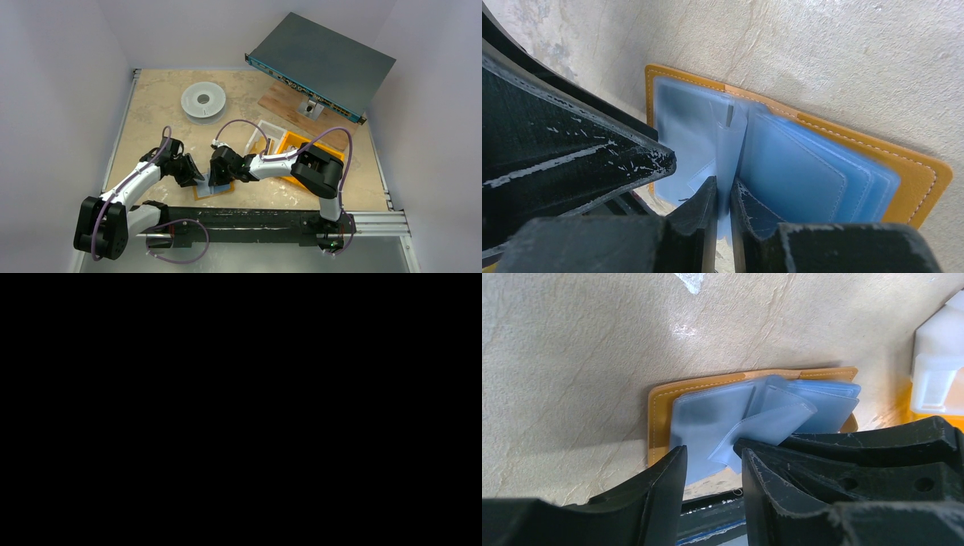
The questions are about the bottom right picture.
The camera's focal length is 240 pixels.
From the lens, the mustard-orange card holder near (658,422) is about 13.8 cm away.
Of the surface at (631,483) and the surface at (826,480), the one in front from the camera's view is the surface at (631,483).
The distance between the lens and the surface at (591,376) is 10.6 cm.
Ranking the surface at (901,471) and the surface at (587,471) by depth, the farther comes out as the surface at (587,471).
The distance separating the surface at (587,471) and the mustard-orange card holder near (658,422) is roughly 5.2 cm.
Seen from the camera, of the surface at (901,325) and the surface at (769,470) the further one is the surface at (901,325).
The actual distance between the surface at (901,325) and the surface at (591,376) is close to 23.2 cm.
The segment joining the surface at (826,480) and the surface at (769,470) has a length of 5.1 cm.
